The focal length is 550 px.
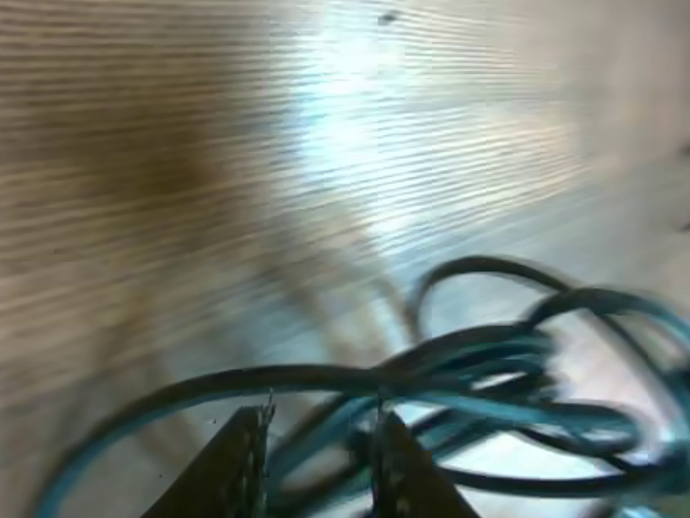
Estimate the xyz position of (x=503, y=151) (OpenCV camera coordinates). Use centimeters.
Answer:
(7.2, -4.9, 25.0)

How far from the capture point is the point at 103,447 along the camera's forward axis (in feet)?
0.451

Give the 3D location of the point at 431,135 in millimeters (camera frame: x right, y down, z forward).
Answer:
(32, -47, 208)

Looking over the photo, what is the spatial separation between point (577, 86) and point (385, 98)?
0.520ft

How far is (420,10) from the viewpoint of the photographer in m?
0.187

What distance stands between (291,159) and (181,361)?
65 mm

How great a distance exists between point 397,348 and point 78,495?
12.7 centimetres

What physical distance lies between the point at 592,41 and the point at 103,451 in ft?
0.976

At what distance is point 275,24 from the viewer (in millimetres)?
145

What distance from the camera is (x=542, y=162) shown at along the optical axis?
11.12 inches

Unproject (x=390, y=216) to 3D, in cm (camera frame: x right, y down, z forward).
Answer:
(1.6, -1.6, 20.1)

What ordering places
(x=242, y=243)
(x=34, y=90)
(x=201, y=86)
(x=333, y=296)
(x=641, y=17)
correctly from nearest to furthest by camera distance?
(x=34, y=90) < (x=201, y=86) < (x=242, y=243) < (x=333, y=296) < (x=641, y=17)

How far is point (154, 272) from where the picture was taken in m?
0.136

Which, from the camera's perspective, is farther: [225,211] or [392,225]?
[392,225]

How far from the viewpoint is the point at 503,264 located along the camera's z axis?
0.277 meters

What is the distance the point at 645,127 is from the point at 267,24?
0.338 meters

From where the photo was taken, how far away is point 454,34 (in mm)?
203

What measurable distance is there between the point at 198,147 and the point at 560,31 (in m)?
0.207

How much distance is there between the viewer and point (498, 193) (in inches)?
10.07

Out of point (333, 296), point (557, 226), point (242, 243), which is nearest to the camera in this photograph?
point (242, 243)

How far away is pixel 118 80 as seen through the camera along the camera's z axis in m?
0.118

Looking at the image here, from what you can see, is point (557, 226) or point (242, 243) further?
point (557, 226)

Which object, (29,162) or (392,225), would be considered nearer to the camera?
(29,162)
